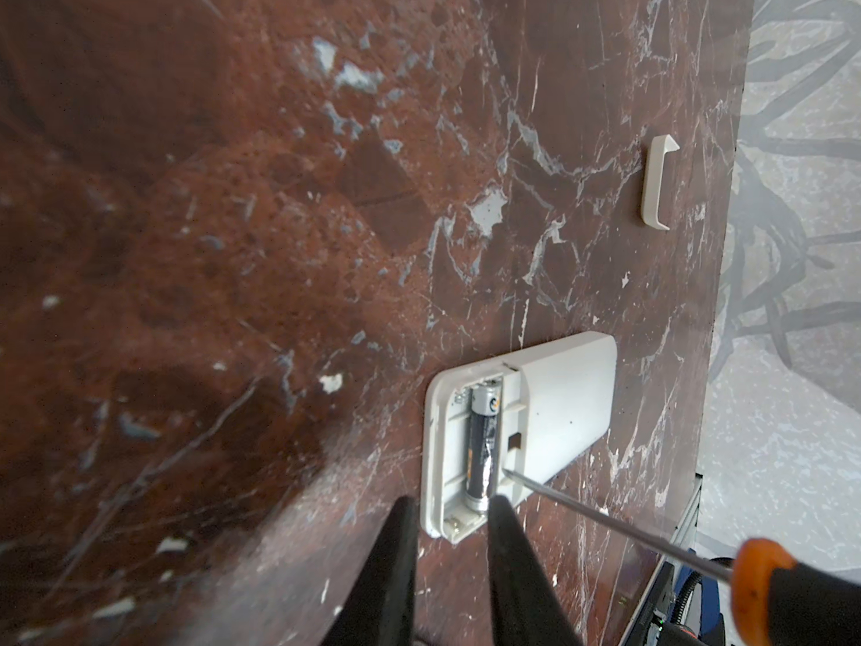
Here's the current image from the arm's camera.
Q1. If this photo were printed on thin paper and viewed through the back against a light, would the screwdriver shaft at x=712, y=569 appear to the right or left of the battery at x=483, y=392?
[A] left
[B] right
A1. A

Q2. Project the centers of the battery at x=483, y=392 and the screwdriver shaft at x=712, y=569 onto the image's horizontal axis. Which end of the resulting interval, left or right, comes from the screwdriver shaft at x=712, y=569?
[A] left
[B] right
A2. B

